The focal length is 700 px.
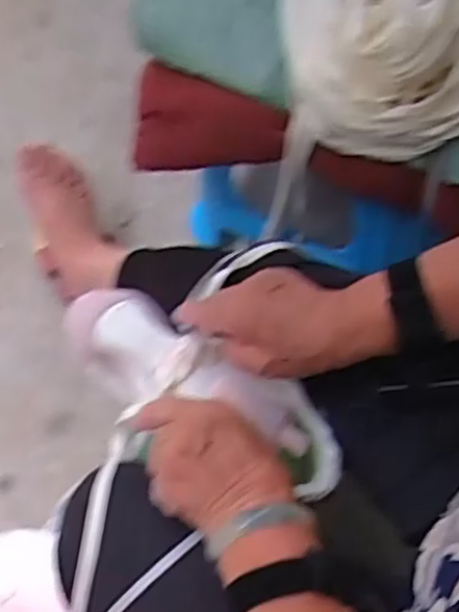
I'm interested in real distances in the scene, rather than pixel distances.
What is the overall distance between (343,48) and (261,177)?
24.3cm

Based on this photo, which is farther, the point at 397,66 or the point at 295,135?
the point at 295,135

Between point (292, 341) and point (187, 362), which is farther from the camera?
point (187, 362)

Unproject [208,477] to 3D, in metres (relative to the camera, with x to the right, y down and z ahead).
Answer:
(-0.012, 0.102, 0.407)

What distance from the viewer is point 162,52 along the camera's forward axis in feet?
2.462

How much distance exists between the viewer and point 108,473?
480 mm

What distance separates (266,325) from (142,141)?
1.188 ft

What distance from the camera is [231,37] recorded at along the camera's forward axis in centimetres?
72.0

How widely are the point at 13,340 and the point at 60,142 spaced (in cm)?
35.2

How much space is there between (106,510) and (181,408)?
91mm

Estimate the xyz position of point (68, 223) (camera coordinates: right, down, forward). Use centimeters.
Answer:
(-20.0, -9.8, 90.4)

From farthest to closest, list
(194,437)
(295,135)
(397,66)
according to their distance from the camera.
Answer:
(295,135)
(397,66)
(194,437)

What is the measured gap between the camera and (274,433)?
0.508 m

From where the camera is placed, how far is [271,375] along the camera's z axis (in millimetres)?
473

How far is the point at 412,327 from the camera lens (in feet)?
1.413

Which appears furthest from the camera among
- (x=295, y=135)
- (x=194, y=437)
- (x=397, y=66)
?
(x=295, y=135)

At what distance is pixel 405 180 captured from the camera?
0.644 meters

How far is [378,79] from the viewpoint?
59.4cm

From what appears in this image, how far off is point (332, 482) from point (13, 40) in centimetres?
87.0

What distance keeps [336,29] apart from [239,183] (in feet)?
0.926

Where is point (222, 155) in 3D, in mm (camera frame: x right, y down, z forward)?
(-7, -143, 724)

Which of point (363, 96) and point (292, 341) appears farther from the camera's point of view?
point (363, 96)

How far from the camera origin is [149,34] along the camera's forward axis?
2.342ft
